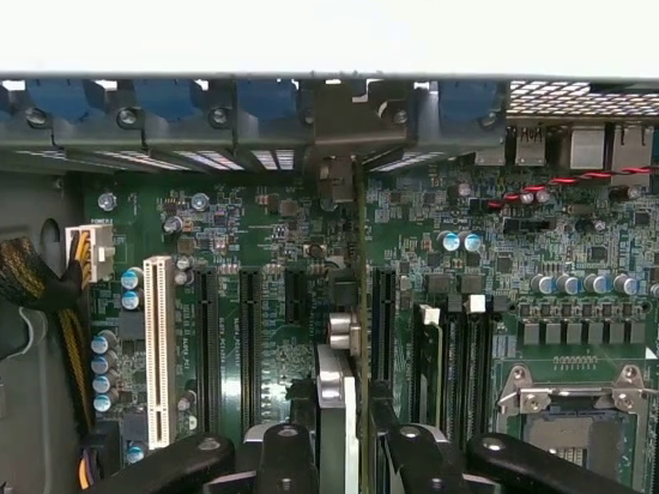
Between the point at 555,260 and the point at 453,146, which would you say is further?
the point at 555,260

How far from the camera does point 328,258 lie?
0.726 feet

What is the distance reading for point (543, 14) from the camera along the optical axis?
67 millimetres

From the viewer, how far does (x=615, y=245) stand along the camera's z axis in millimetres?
230

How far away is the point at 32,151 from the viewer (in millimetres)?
114

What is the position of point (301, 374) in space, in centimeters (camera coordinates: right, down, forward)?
(-1.3, 6.0, 22.4)

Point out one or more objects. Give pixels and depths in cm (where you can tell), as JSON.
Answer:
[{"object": "green motherboard", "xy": [230, 245], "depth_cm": 21.7}, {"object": "metal bracket", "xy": [331, 132], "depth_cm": 10.8}, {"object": "CPU socket", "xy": [573, 405], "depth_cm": 23.4}, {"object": "gpu", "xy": [336, 383]}]

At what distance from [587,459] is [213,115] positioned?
0.24 m

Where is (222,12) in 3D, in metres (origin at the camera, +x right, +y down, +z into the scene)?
(-0.015, -0.032, 0.064)

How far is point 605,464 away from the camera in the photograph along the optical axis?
240 mm

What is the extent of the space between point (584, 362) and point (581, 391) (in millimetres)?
14

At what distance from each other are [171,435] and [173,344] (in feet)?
0.14

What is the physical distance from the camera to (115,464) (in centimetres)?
21.4

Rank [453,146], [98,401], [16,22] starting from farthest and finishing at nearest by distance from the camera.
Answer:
1. [98,401]
2. [453,146]
3. [16,22]

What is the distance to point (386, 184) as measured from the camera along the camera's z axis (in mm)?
220

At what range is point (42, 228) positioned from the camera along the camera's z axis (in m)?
0.19

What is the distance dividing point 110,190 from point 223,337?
0.09m
